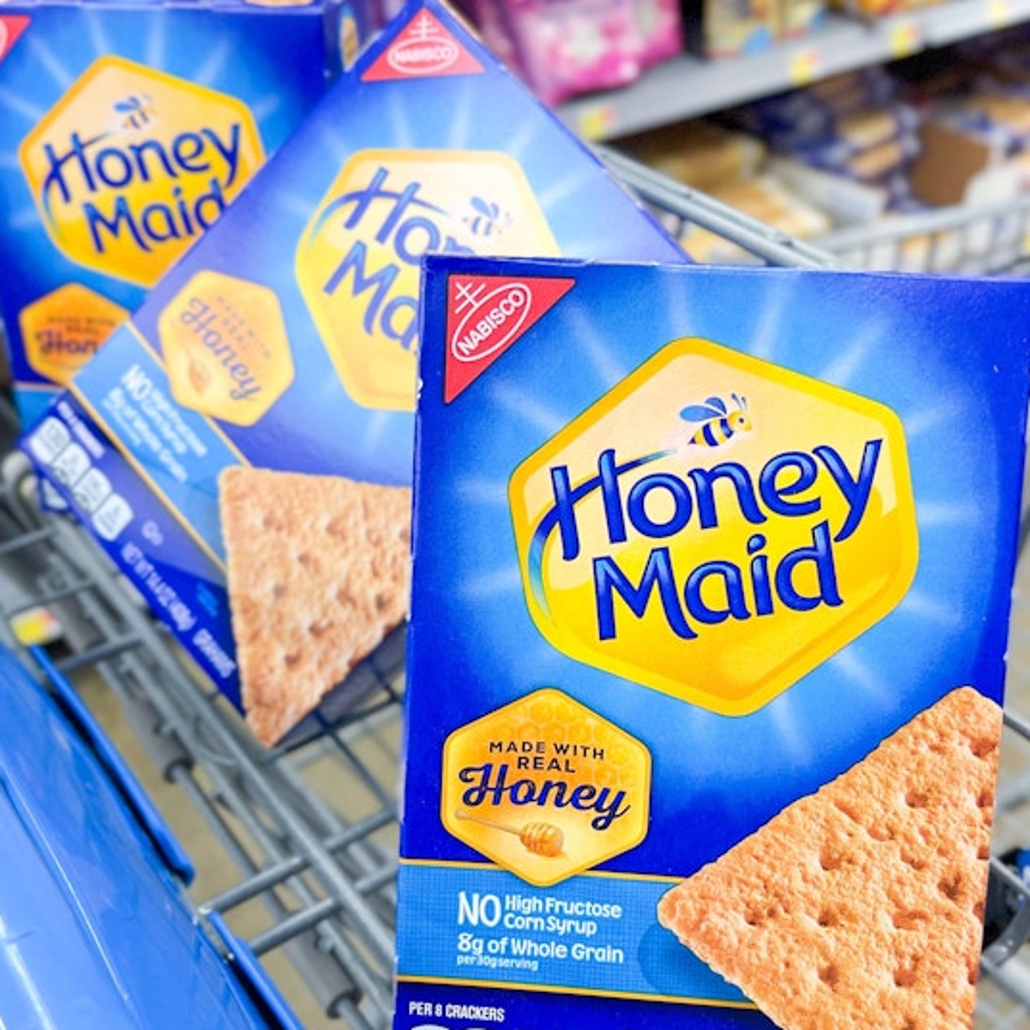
What distance separates the yellow hexagon logo at (717,527) from the camera?
Answer: 16.0 inches.
Which one is closer up, the red nabisco banner at (492,321) or the surface at (24,294)?
Answer: The red nabisco banner at (492,321).
Camera distance of the surface at (902,898)?
Answer: 16.1 inches.
